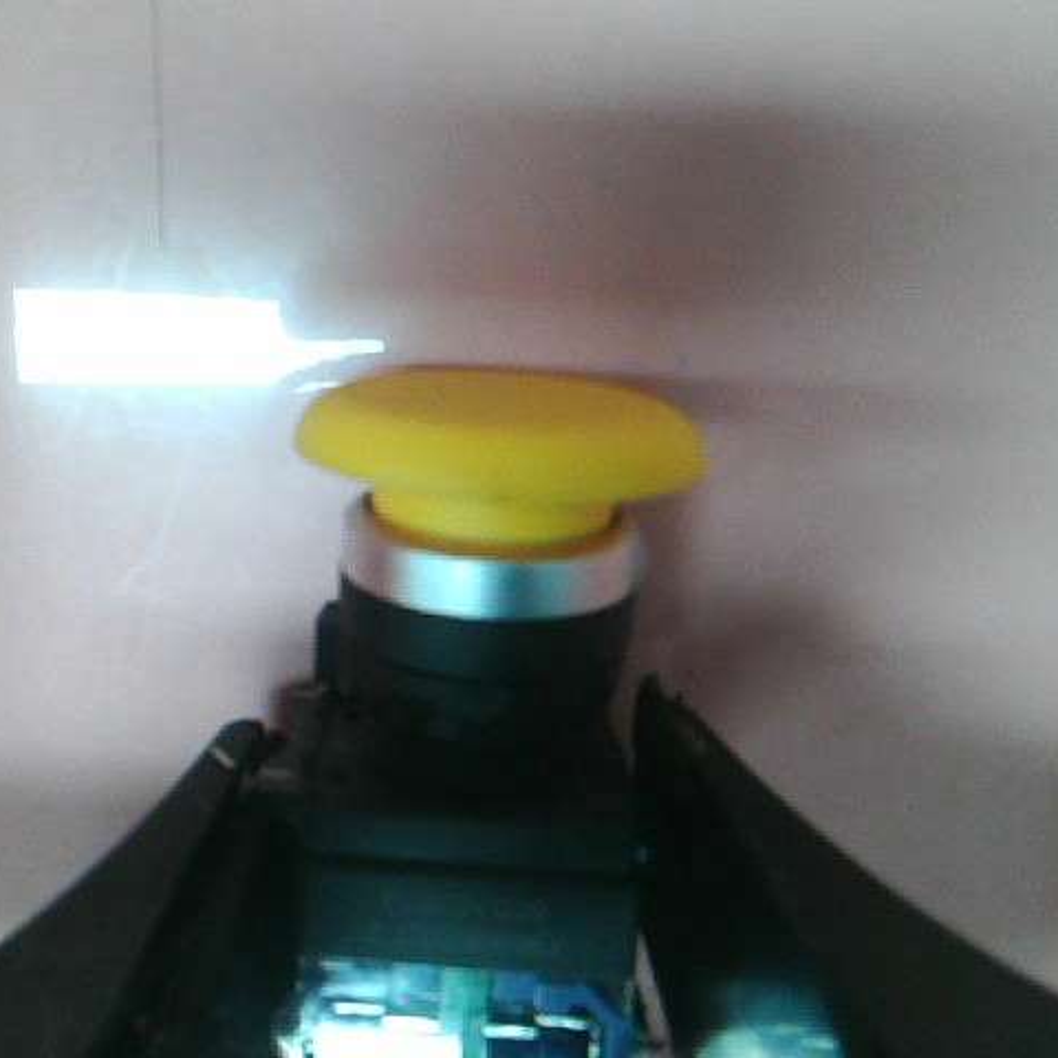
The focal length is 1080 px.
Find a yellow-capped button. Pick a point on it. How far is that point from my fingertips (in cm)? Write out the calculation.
Where the fingertips would meet: at (466, 801), depth ≈ 11.7 cm
Yellow-capped button: at (477, 457), depth ≈ 9.2 cm
Ahead = object depth − fingertip depth = 9.2 − 11.7 = -2.5 cm
Right of the fingertips ≈ 0.0 cm
Down from the fingertips ≈ -3.6 cm
Distance = √(ahead² + right² + down²) = √((-2.5)² + 0.0² + (-3.6)²) = 4.4 cm
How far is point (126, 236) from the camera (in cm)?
12.1
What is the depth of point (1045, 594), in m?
0.127
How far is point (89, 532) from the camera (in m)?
0.127
